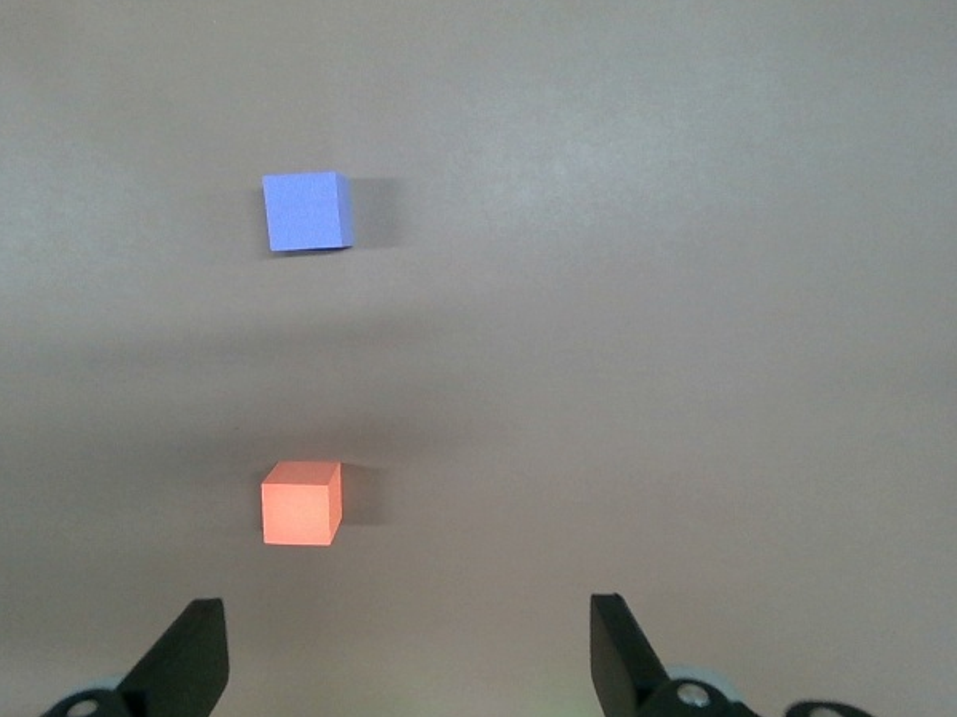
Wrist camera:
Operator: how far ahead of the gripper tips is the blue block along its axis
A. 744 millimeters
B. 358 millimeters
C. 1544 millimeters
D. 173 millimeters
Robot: B.
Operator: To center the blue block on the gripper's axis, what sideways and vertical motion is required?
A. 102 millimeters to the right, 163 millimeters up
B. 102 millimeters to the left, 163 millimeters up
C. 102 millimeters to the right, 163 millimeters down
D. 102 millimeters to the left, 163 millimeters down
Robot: B.
